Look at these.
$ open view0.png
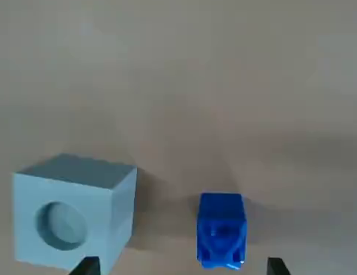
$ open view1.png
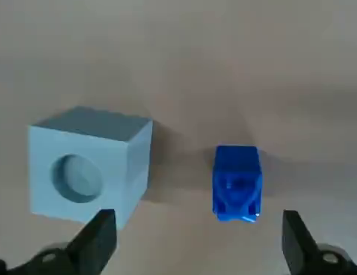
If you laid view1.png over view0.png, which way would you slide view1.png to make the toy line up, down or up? down
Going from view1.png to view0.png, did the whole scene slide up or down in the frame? down
